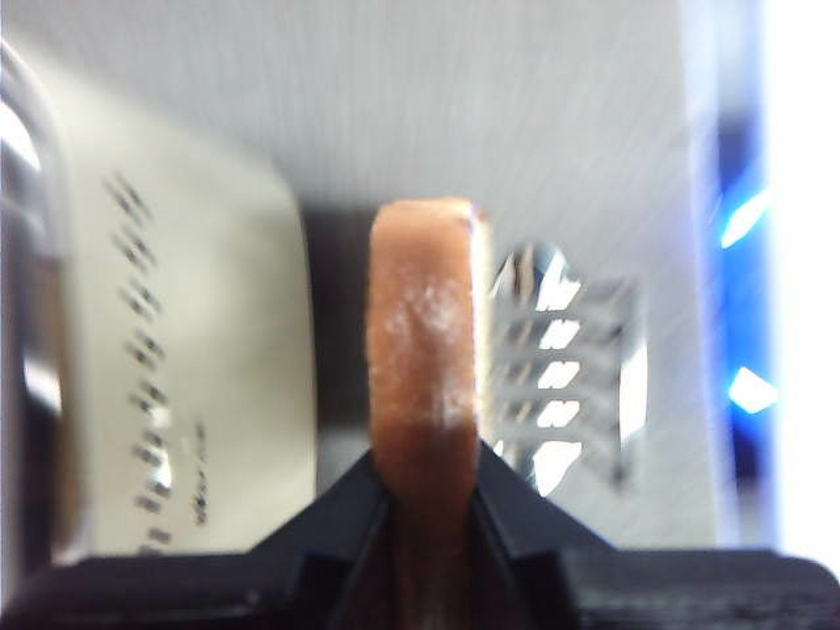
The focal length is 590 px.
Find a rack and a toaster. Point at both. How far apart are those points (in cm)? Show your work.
Rack: pixel (565, 369), depth ≈ 28.6 cm
Toaster: pixel (185, 356), depth ≈ 18.7 cm
Gap in the image plane ≈ 14.2 cm
Depth gap = 28.6 − 18.7 = 9.9 cm
Distance = √(gap in the image plane² + depth gap²) = √(14.2² + 9.9²) = 17.3 cm
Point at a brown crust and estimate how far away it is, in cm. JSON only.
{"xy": [423, 330], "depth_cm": 9.2}
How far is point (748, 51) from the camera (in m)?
0.27
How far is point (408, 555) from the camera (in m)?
0.10
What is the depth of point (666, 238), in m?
0.28
